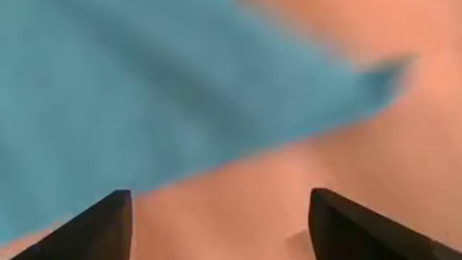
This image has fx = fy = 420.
the teal towel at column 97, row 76 separation from fingertips ... 16.6 cm
